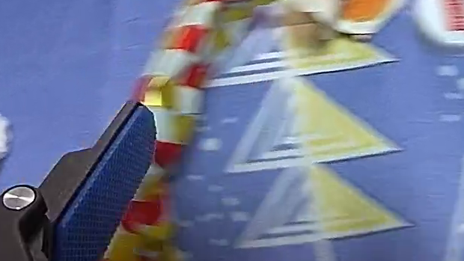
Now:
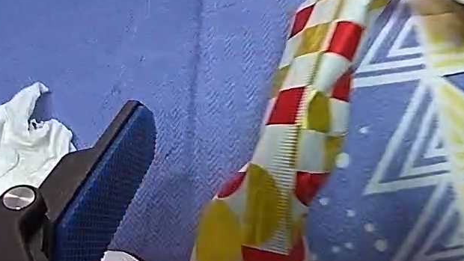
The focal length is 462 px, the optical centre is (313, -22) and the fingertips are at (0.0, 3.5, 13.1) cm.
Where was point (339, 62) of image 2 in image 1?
[184, 57]
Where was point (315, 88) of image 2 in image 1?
[164, 77]
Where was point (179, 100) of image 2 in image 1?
[90, 96]
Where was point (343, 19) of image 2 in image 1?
[186, 24]
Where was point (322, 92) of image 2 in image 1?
[169, 80]
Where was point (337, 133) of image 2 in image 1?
[185, 114]
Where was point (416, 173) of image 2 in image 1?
[268, 157]
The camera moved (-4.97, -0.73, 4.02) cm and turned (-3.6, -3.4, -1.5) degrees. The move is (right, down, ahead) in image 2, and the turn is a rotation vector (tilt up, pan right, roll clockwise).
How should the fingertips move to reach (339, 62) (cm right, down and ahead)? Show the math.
Match in image 1: (184, 57)
Lens distortion: small
Corrected for the turn = (184, 57) rotated by (3.6, 3.4, 1.5) degrees = (212, 24)
Shift in x = 212 - 339 = -127 px
Pixels from centre = 212 - 313 = -101 px
Depth = (focal length × move right - pixels from centre × move ahead) / shift = (462 × (-4.97) - (-101) × 4.02) / (-127) = (-2296.14 - (-406.02)) / (-127) = -1890.12 / (-127) = 14.9 cm
Right of the camera = (x - centre x) × depth / focal length = (339 - 313) × 14.9 / 462 = 0.8 cm
Down from the camera = (y - centre y) × depth / focal length = (62 - (-22)) × 14.9 / 462 = 2.7 cm
Offset = (right, down, depth) - fingertips = (0.8, 2.7, 14.9) - (0.0, 3.5, 13.1) = (0.8, -0.8, 1.8) cm
Between the fingers? no
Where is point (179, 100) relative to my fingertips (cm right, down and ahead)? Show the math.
Match in image 1: (90, 96)
Lens distortion: too large to triangulate
Depth ≈ 19.4 cm
Right of the camera ≈ -5.9 cm
Down from the camera ≈ 5.4 cm
Offset = (right, down, depth) - fingertips = (-5.9, 5.4, 19.4) - (0.0, 3.5, 13.1) = (-5.9, 1.9, 6.3) cm
Between the fingers? no
